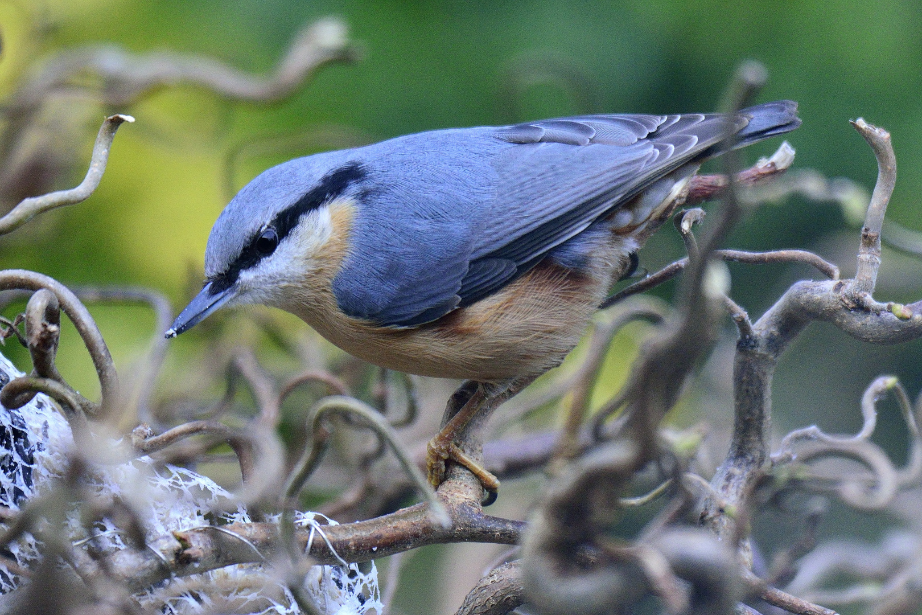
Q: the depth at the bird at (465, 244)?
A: Its depth is about 23.1 centimeters.
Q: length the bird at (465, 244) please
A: Best guess, 12.8 centimeters.
